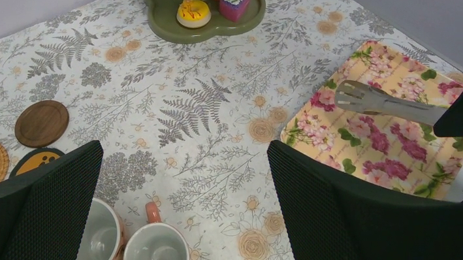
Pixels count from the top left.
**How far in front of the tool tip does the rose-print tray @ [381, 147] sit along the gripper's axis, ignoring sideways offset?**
The rose-print tray: 0.145 m.

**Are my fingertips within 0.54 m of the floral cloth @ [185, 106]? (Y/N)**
Y

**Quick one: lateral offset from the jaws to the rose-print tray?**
Estimate: 0.294 m right.

